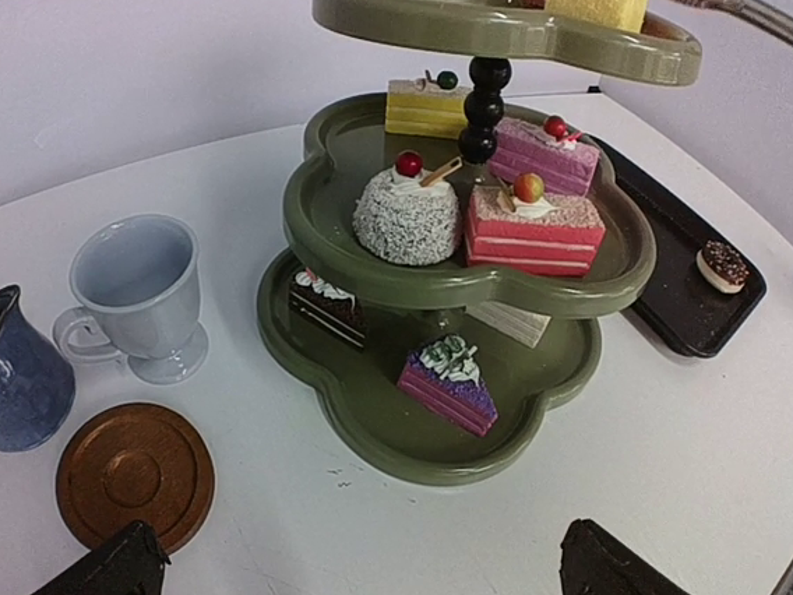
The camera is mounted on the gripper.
> Which sideways error, right or left from the camera's view, does the white cup at pixel (134, 271) have when the gripper is the reference?
Left.
> When shrinking the frame from the right edge only, which survives the crop longest, the dark-blue cup at pixel (10, 380) or the white cup at pixel (134, 271)?
The dark-blue cup.
> After a quarter turn to the right, which edge would the brown saucer at pixel (137, 463) be closer to, the bottom or top?
Top.
> Which vertical edge of the frame is not the closest one to the brown saucer at pixel (137, 463), right or left?
Right.
> Counting everything to the gripper's left as seen by the camera, is the dark-blue cup at pixel (10, 380) one of the things counted?
Yes.
